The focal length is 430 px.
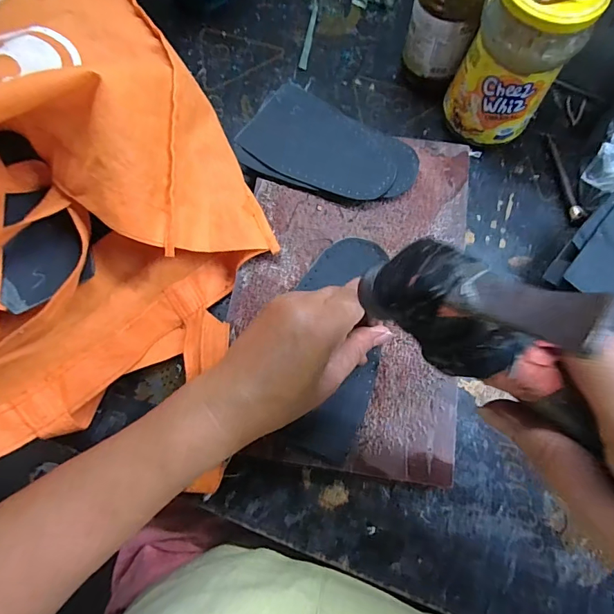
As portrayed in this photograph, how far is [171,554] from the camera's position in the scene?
14.58 inches

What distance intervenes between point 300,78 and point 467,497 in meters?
0.406

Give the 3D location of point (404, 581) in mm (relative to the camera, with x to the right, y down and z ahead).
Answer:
(67, 190, 300)

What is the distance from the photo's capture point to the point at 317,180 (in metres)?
0.364

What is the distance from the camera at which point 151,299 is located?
334mm

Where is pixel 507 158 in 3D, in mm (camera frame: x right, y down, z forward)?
(189, -140, 398)

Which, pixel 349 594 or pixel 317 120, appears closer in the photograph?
pixel 349 594

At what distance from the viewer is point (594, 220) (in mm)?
325

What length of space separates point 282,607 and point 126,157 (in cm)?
29.1

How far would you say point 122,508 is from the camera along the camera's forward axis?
9.58 inches

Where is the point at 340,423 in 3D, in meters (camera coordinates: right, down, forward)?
(0.024, 0.084, 0.309)

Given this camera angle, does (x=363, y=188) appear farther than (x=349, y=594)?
Yes

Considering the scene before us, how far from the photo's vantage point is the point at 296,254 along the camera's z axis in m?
0.349

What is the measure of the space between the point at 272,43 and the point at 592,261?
0.368m

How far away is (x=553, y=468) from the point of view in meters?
0.174

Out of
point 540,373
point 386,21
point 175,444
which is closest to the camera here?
point 540,373

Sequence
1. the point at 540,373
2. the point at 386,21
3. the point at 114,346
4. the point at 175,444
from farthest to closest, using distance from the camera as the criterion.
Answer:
the point at 386,21
the point at 114,346
the point at 175,444
the point at 540,373

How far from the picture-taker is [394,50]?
0.431 m

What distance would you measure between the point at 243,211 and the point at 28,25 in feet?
0.677

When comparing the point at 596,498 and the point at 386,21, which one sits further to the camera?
the point at 386,21

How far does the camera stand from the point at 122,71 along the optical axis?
0.854 feet

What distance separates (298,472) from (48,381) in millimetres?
192

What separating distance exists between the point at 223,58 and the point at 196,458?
0.392 metres
